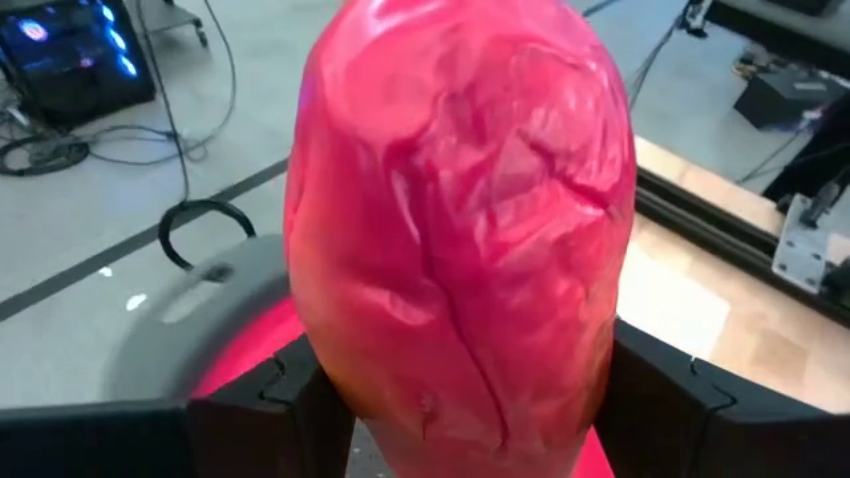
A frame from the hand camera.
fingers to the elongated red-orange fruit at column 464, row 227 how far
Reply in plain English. The elongated red-orange fruit at column 464, row 227 is located 0.05 m from the end effector's fingertips.
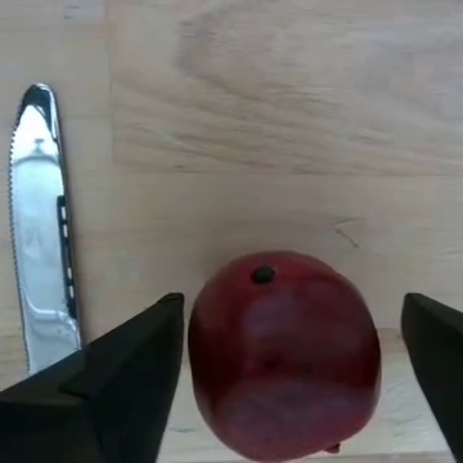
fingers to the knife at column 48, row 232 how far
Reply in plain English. The knife at column 48, row 232 is located 0.07 m from the end effector's fingertips.
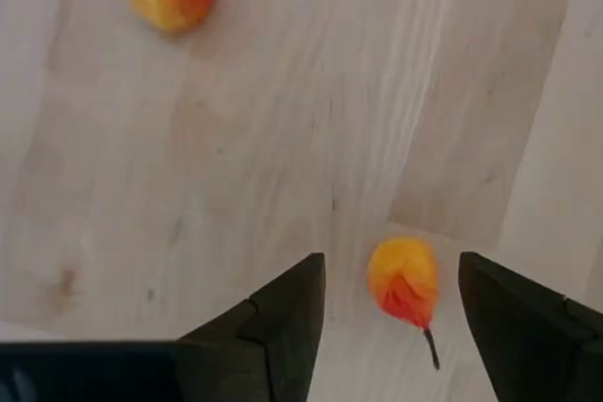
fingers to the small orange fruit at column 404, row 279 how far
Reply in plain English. The small orange fruit at column 404, row 279 is located 0.02 m from the end effector's fingertips.
